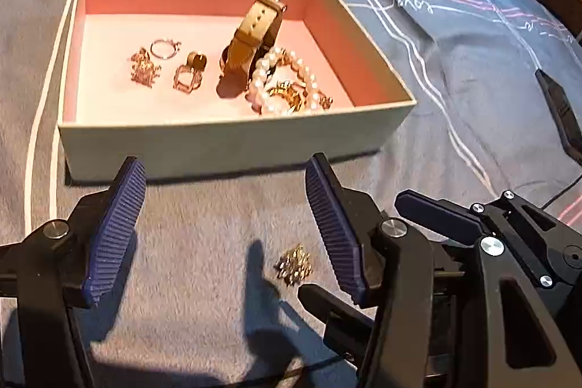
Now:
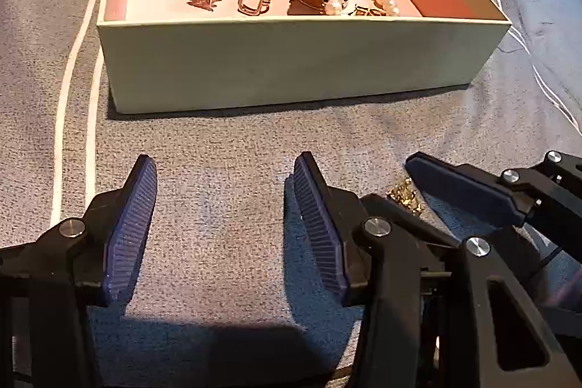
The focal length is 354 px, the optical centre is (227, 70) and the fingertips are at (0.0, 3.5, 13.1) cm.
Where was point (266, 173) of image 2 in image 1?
[191, 233]
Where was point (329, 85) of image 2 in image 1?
[244, 160]
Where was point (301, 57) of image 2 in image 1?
[217, 146]
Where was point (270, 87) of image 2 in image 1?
[195, 165]
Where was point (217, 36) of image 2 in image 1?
[149, 136]
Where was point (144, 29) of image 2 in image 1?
[93, 131]
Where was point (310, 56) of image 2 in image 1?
[224, 145]
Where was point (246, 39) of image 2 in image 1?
[172, 137]
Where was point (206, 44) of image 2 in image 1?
[141, 140]
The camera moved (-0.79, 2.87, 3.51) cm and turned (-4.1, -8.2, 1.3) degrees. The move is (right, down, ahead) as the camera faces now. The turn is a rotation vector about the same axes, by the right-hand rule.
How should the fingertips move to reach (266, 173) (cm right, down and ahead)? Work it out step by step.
Same point in image 1: (191, 233)
Lens distortion: too large to triangulate
Depth by eye ≈ 13.2 cm
Right of the camera ≈ 1.5 cm
Down from the camera ≈ 4.0 cm
Offset = (right, down, depth) − fingertips = (1.5, 4.0, 13.2) − (0.0, 3.5, 13.1) = (1.5, 0.5, 0.1) cm
Between the fingers? yes
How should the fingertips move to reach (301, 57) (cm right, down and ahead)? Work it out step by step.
Same point in image 1: (217, 146)
Lens distortion: small
With the camera's turn undone = (217, 146) rotated by (4.1, 8.2, -1.3) degrees = (269, 120)
Parallax in y = 120 − 57 = 63 px
Pixels from centre = 120 − 70 = 50 px
Depth = (focal length × move down − pixels from centre × move ahead) / parallax = (354 × 2.87 − 50 × 3.51) / 63 = (1015.98 − 175.5) / 63 = 840.48 / 63 = 13.3 cm
Right of the camera = (x − centre x) × depth / focal length = (301 − 227) × 13.3 / 354 = 2.8 cm
Down from the camera = (y − centre y) × depth / focal length = (57 − 70) × 13.3 / 354 = -0.5 cm
Offset = (right, down, depth) − fingertips = (2.8, -0.5, 13.3) − (0.0, 3.5, 13.1) = (2.8, -4.0, 0.2) cm
Between the fingers? no
